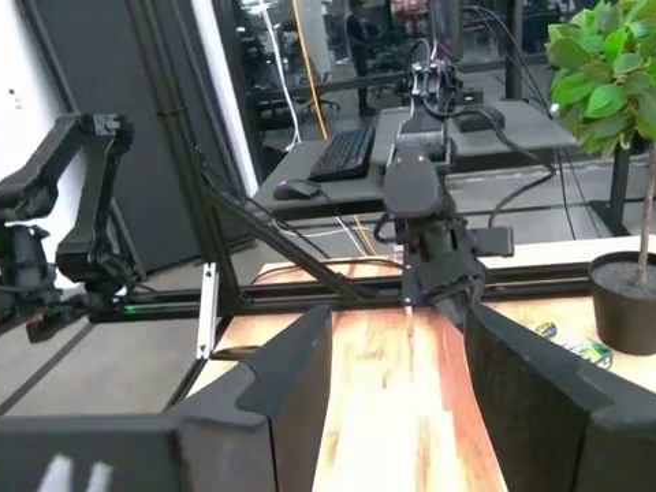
Q: dist the point at (582, 85) to the point at (369, 381)? Report lengths in cm. Answer in JSON.
A: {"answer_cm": 41.8}
Q: What distance is the point at (573, 331) from the camera at? Report lengths in cm. Answer in JSON.
A: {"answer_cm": 58.3}
Q: From the camera's point of view, is the point at (390, 126) or the point at (369, 381) farther away? Answer in JSON.
A: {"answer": "point at (390, 126)"}
Q: Depth of the point at (64, 356) from the viewer? Report lengths in cm. Answer in JSON.
A: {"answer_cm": 226.6}
